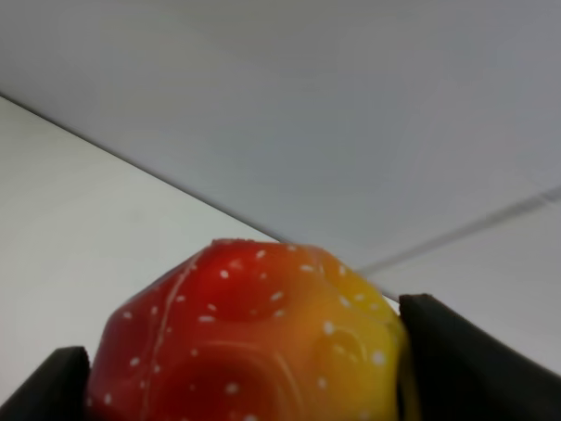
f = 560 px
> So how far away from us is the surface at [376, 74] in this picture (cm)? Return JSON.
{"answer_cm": 27.7}
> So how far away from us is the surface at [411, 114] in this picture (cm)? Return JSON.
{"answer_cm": 29.3}
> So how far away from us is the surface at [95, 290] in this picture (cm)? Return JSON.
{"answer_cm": 41.2}
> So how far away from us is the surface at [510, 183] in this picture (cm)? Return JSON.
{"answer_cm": 31.1}
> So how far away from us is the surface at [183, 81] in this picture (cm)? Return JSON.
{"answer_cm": 34.4}
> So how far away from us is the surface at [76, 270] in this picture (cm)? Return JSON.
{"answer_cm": 41.2}
